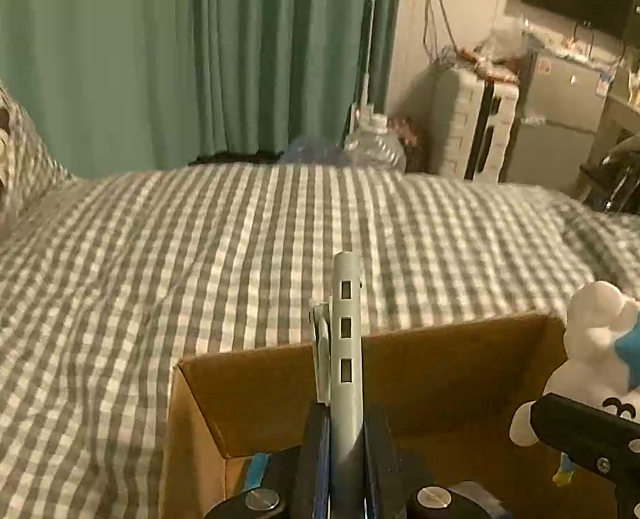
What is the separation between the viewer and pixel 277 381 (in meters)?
0.224

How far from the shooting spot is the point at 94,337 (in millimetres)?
322

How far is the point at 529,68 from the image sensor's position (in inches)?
59.66

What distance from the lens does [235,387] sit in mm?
223

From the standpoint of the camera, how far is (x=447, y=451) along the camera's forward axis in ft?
0.868

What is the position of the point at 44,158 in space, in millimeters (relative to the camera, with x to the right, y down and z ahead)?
(-404, -160, 526)

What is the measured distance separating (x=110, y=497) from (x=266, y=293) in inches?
8.12

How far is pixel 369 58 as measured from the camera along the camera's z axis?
193.1 cm

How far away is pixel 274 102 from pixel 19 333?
1938 mm

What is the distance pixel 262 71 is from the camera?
1963mm

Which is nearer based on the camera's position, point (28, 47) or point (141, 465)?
point (141, 465)

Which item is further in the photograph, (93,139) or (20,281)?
(93,139)

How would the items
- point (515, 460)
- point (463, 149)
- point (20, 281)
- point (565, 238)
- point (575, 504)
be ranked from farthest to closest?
point (463, 149), point (565, 238), point (20, 281), point (515, 460), point (575, 504)

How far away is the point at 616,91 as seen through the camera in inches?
65.49

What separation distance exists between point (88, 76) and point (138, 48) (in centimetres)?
33.2

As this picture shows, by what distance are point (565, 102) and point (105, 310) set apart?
1.854 metres

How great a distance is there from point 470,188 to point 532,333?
329 mm

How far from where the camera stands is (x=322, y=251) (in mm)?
404

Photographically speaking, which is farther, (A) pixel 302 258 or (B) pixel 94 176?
(B) pixel 94 176

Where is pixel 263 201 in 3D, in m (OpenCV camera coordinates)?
(-0.064, -0.065, 0.476)

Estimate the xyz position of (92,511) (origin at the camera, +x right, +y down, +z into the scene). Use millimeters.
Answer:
(-146, 151, 206)

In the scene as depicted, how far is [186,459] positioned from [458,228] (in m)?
0.355

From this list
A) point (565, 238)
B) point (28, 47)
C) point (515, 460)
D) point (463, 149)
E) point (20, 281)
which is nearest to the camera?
point (515, 460)
